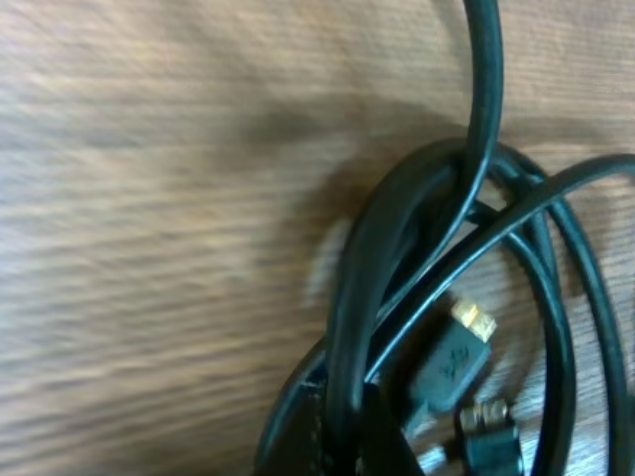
(1) camera to point (x=540, y=366) distance pls
Tell me briefly.
Solution: Close to 13.5 cm.
(2) Which object, point (x=573, y=360) or point (x=493, y=242), has more distance to the camera? Tell me briefly.
Solution: Point (x=573, y=360), it's more distant.
(3) Which sits further from the lens, point (x=227, y=188) or point (x=504, y=473)? Tell me briefly.
Solution: Probably point (x=504, y=473).
(4) I'd like the distance from the camera to point (x=485, y=183). Tell me briefly.
Solution: Roughly 11.6 cm.
